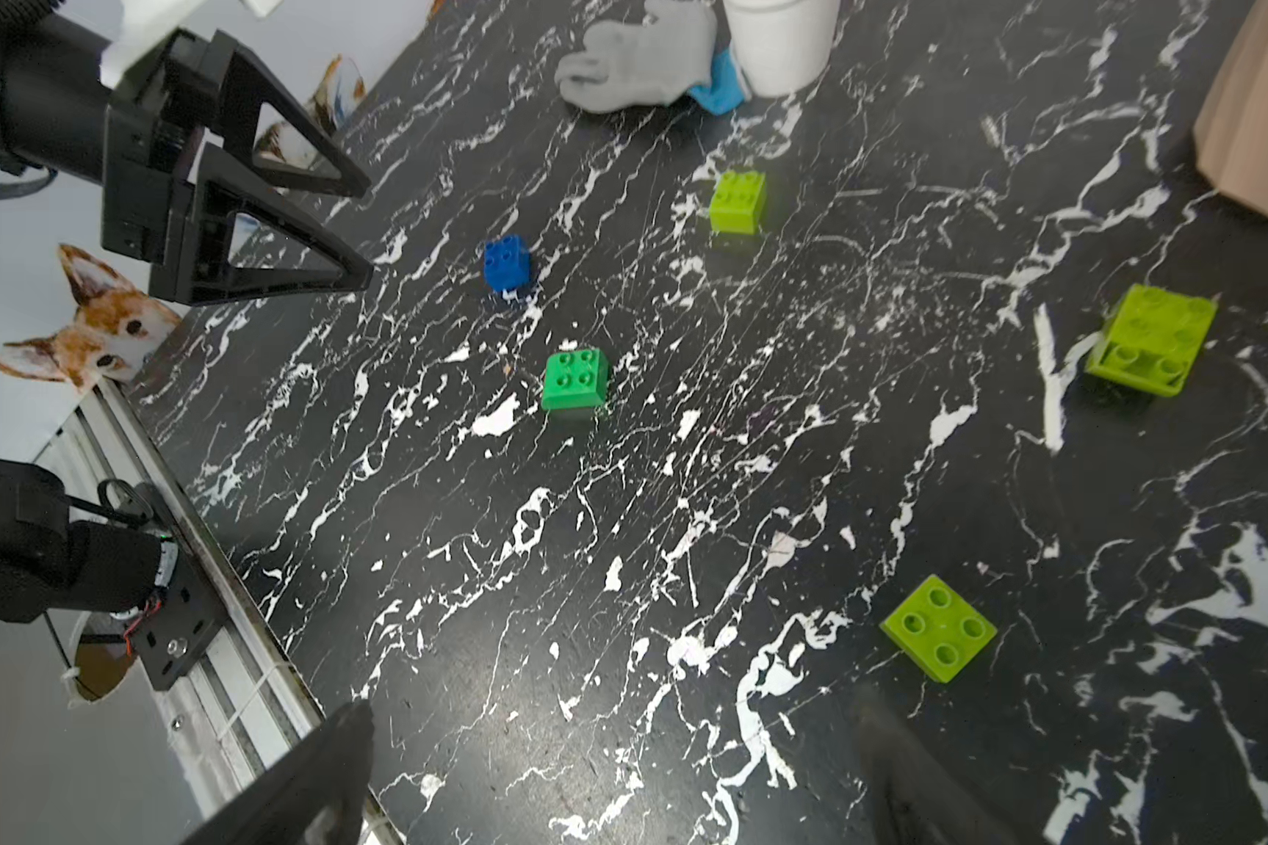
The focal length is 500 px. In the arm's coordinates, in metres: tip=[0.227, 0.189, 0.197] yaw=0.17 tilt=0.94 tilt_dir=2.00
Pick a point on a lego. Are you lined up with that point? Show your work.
Lego: pixel (576, 379)
Going straight down, the gripper lands at: (735, 705)
Gap right in the image: about -0.090 m
Gap up in the image: about 0.187 m
Image right, in the arm's axes = (cos(yaw), sin(yaw)) = (cos(0.17), sin(0.17)) = (0.986, 0.169)
Image up, in the arm's axes = (-sin(yaw), cos(yaw)) = (-0.169, 0.986)
Move = gap right * image right + gap up * image up = -0.090 * (0.986, 0.169) + 0.187 * (-0.169, 0.986) = (-0.120, 0.169) m
Goal = tip + move = (0.227, 0.189) + (-0.120, 0.169) = (0.107, 0.358) m
Distance to move = sqrt((-0.120)^2 + 0.169^2) = 0.207 m
Lined up (within 0.02 m)? 0.207 >= 0.02, so no
